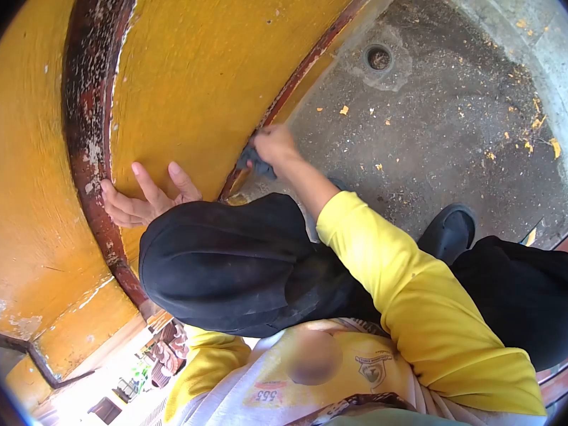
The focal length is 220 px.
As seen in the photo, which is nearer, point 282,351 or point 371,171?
point 282,351

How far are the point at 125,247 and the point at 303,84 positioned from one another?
0.421 meters

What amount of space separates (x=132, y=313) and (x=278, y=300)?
318mm

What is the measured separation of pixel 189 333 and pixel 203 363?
0.090 m

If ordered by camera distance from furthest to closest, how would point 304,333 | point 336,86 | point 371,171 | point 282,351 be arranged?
point 371,171 → point 336,86 → point 304,333 → point 282,351

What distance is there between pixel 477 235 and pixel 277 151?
457mm

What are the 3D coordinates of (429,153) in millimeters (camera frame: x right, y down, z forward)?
(285, -115, 349)

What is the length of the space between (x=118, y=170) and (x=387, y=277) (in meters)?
0.328

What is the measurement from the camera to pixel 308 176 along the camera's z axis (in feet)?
1.050

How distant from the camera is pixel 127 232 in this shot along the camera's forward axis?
0.912 ft

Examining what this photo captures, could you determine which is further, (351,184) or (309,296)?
(351,184)

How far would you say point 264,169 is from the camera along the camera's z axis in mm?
379

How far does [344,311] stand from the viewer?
30.4 centimetres

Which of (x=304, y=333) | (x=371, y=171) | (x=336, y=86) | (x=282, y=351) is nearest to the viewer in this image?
(x=282, y=351)

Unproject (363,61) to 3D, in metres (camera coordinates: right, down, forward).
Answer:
(0.155, -0.298, 0.334)

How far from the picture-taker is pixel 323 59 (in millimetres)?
304

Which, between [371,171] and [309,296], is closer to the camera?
[309,296]

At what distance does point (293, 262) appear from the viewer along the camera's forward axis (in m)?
0.251

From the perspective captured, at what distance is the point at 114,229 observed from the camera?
0.862 feet

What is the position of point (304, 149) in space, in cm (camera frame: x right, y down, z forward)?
(4.5, -14.5, 48.3)

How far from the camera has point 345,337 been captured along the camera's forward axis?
23.6 cm

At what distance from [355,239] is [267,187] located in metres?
0.369

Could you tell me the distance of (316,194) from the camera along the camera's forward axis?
309 mm
